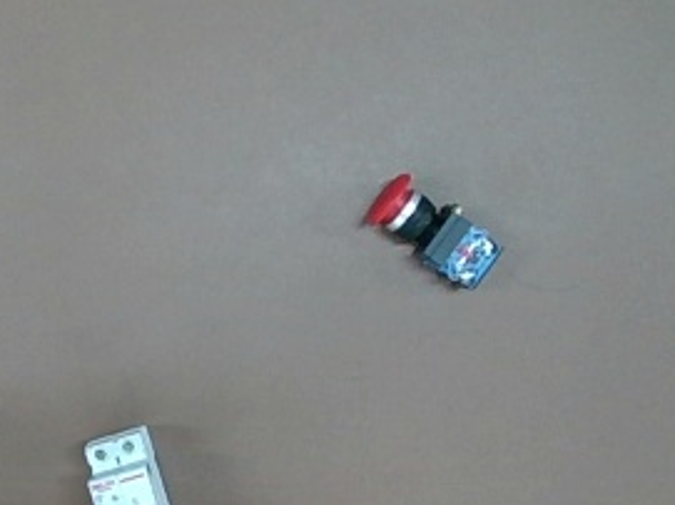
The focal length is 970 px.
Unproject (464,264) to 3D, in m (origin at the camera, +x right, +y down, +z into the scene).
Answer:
(0.076, 0.009, 0.604)

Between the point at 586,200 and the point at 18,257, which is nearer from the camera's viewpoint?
the point at 18,257

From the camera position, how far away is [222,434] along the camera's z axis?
612mm

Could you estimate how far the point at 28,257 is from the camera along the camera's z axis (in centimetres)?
59.8

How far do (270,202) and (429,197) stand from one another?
0.331 feet

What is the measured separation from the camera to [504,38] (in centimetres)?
63.6

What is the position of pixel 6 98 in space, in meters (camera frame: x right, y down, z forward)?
(-0.209, -0.098, 0.598)

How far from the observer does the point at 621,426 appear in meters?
0.641

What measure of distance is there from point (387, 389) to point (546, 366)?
0.338 ft

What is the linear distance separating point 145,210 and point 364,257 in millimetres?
142

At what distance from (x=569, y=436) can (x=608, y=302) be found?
90 mm

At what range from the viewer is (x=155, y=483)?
55.8cm

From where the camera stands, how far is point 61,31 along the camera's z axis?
23.74 inches

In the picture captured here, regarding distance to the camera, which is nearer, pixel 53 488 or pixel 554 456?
pixel 53 488

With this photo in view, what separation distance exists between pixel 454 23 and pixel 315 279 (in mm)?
182

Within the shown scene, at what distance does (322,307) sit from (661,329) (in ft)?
0.712

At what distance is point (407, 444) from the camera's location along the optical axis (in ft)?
2.052

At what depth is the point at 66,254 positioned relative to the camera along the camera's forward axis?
0.601 metres

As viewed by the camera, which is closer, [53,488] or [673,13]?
[53,488]

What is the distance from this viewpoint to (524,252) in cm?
63.5

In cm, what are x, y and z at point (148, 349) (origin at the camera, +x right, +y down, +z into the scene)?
(-12.1, 6.2, 60.7)
